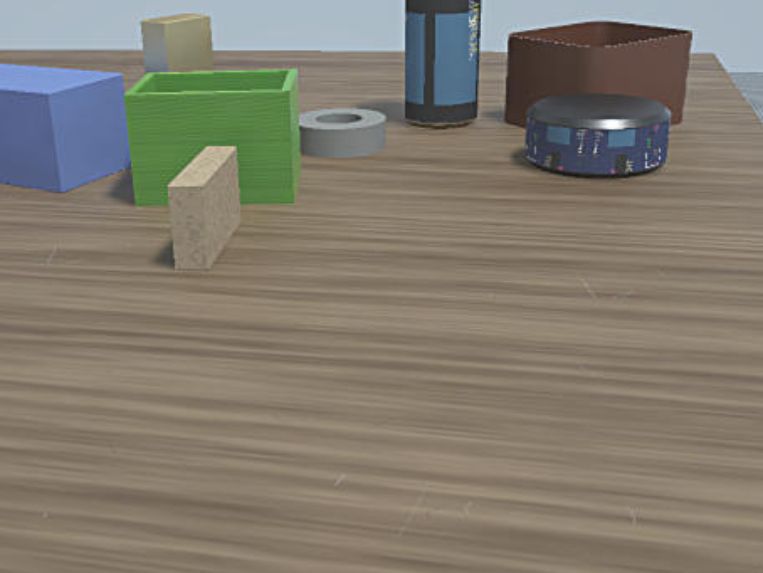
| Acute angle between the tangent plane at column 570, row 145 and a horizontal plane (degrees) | 90° |
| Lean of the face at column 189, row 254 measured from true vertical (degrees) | 0° |
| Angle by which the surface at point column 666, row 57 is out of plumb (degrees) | 0° |
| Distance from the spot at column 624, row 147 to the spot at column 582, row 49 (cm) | 10.6 centimetres |
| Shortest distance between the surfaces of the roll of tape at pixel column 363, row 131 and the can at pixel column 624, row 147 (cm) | 9.4 centimetres |
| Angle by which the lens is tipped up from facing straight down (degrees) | 68° |
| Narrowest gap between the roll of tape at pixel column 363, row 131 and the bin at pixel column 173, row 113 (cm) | 3.5 centimetres |
